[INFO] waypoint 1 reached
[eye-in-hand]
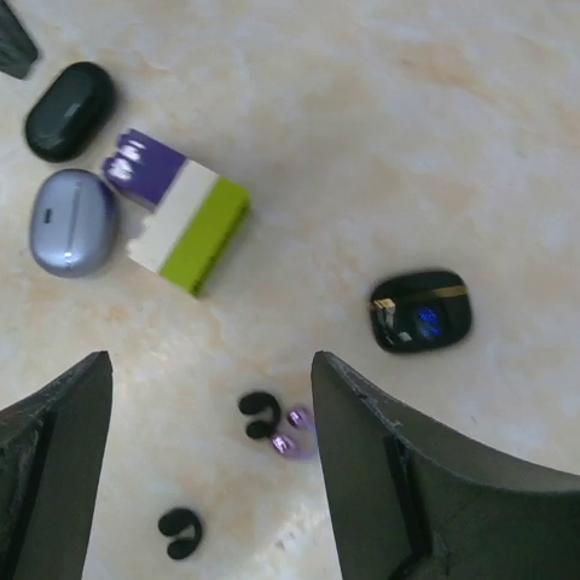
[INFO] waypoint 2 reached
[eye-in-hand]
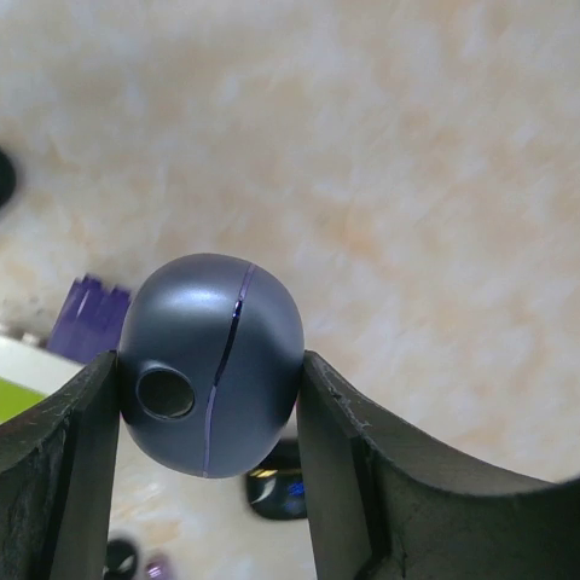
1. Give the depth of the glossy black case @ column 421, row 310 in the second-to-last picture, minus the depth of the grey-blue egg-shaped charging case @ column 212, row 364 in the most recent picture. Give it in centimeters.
15.3 cm
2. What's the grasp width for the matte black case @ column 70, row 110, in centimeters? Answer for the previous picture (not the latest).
3.7 cm
